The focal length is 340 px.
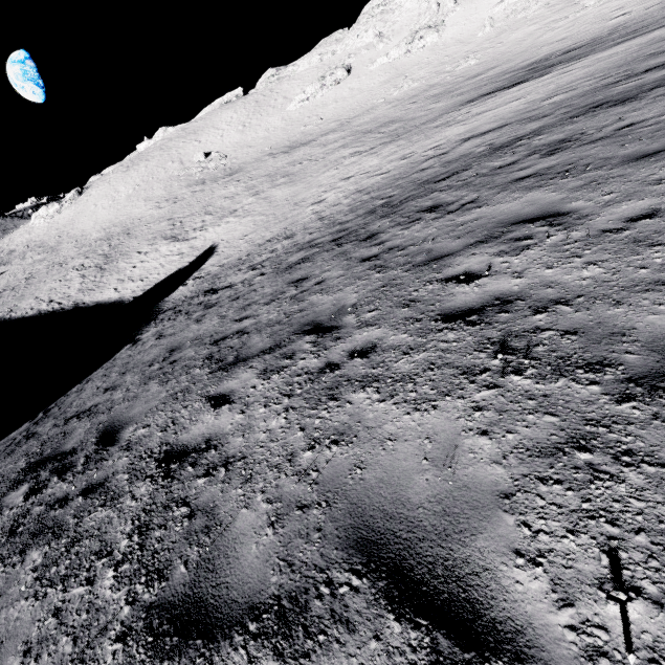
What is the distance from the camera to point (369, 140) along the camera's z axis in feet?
105

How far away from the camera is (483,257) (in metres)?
5.33

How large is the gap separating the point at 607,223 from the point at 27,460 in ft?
36.3

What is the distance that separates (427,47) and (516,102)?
1843 inches

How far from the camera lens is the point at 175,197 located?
51887mm

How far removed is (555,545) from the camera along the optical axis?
6.27ft

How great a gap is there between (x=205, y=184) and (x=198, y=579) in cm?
5695

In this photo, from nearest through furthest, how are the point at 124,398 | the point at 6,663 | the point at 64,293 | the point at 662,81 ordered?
the point at 6,663 → the point at 124,398 → the point at 662,81 → the point at 64,293

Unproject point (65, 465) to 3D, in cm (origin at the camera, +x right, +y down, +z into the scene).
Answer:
(-448, 223, 561)

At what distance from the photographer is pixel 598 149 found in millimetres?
7540

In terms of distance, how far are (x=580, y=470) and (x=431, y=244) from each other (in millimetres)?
5460

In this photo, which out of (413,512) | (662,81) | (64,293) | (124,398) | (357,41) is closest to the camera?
(413,512)

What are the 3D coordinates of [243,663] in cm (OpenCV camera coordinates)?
(-54, 201, 204)

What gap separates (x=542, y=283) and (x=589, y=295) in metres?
0.60

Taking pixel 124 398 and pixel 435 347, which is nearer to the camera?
pixel 435 347

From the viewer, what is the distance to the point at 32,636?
9.38 ft

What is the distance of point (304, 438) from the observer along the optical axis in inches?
141

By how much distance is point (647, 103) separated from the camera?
343 inches

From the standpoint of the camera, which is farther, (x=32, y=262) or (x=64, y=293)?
(x=32, y=262)

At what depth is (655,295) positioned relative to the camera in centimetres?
327

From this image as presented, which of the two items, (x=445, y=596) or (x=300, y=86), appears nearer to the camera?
(x=445, y=596)

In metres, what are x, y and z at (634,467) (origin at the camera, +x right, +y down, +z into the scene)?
(1.86, 0.83, 2.07)

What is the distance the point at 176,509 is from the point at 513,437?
332 centimetres
